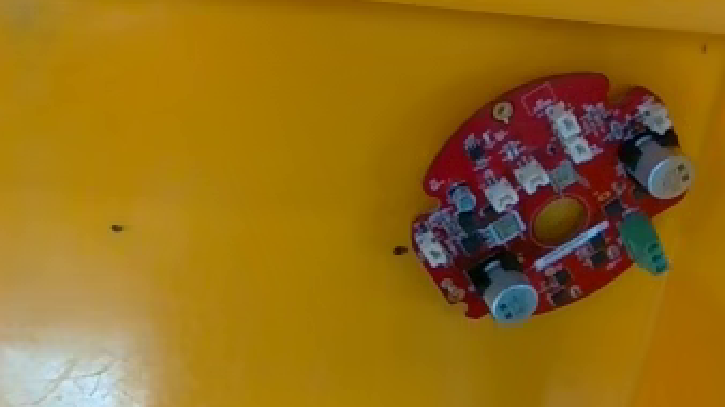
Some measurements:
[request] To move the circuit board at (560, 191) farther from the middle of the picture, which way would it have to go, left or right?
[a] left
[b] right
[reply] [b]
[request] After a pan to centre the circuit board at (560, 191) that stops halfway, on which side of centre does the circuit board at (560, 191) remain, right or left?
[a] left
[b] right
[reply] [b]
